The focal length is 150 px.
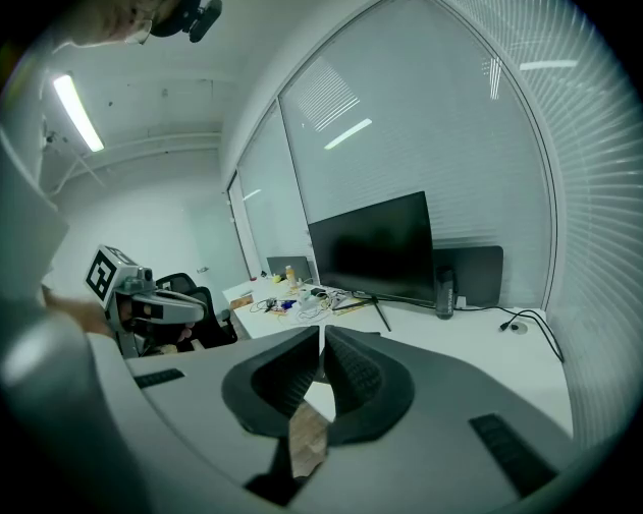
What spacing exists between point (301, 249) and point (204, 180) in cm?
282.1

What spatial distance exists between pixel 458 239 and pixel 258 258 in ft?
6.940

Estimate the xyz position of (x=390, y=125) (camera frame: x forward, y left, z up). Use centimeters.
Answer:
(50.1, -29.4, 56.1)

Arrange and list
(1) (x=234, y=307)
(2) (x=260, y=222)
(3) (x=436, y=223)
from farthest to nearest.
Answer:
(2) (x=260, y=222)
(1) (x=234, y=307)
(3) (x=436, y=223)

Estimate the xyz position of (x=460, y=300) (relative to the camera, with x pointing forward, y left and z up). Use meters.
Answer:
(0.466, -0.538, -0.173)

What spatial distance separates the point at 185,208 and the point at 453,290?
3.613 metres

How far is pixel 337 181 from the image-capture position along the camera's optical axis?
2.616 ft

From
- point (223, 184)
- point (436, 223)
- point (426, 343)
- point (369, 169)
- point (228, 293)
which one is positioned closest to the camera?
point (426, 343)

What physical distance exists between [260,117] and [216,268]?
2484 millimetres

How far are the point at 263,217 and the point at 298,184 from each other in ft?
2.425

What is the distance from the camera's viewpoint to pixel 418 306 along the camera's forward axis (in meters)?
0.592

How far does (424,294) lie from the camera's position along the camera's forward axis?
0.438m

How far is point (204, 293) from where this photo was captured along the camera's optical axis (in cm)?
95.5

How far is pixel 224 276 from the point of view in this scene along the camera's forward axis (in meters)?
2.600

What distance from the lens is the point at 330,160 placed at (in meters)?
0.783

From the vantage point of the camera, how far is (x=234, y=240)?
2713 millimetres

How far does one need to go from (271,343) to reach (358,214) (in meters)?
0.565

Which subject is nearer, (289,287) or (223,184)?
(289,287)

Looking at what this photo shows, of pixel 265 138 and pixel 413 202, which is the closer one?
pixel 413 202

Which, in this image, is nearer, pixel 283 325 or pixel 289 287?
pixel 283 325

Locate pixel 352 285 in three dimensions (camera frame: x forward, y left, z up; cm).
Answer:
(69.7, -14.1, -13.2)

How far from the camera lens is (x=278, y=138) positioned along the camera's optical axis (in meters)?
1.060

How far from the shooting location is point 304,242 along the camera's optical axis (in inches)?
45.65
